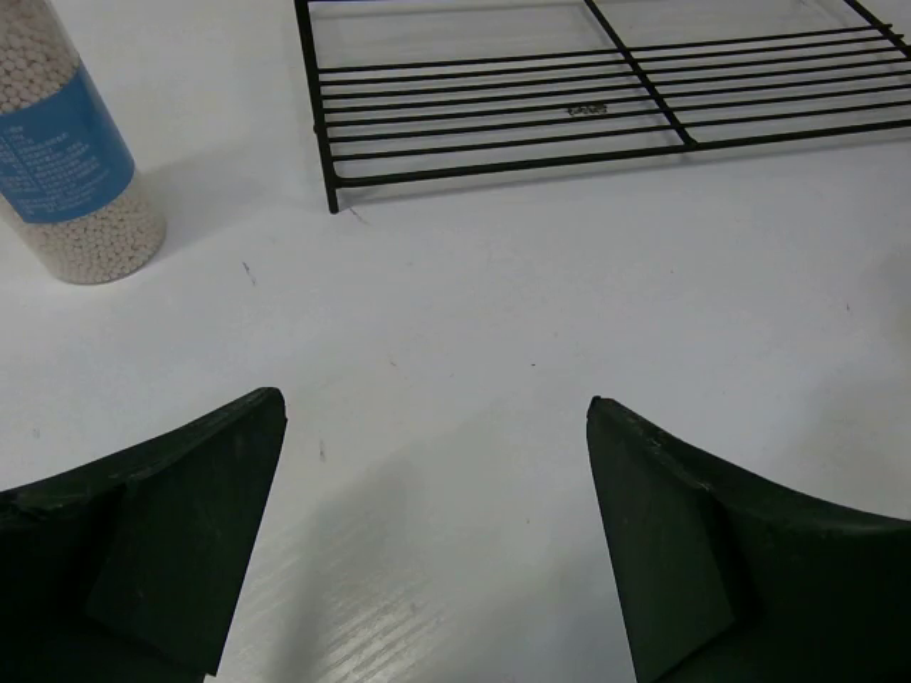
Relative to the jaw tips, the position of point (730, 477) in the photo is lower.
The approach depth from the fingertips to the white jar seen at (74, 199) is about 10.7cm.
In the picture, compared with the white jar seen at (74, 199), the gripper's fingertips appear lower.
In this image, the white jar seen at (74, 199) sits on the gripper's left.
